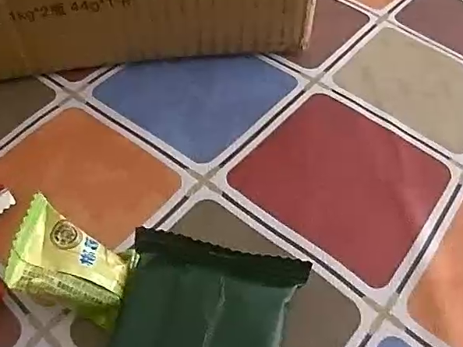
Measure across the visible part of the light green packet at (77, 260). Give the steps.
Actual size ≈ 3.5 cm
Endpoints: (14, 237), (126, 279)
Size in pixels = √((126 − 14)² + (279 − 237)²) = 120 px
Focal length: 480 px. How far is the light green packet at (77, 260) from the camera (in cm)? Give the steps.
Depth = focal length × actual size / size in pixels = 480 × 3.5 / 120 = 14.0 cm
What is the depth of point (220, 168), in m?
0.174
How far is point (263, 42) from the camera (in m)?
0.199
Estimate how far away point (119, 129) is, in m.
0.189
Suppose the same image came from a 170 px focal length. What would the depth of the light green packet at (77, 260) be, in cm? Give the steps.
Depth = focal length × actual size / size in pixels = 170 × 3.5 / 120 = 5.0 cm
